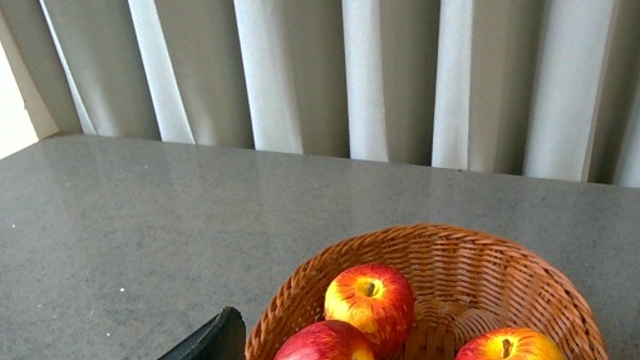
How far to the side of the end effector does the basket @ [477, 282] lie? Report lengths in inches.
Right: 2.5 inches.
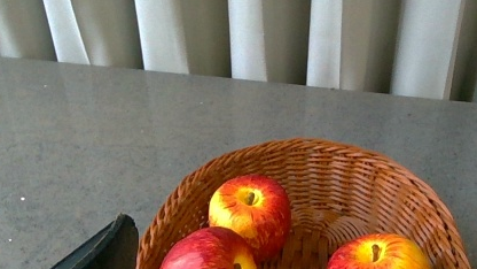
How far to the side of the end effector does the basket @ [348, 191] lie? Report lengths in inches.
Right: 2.4 inches.
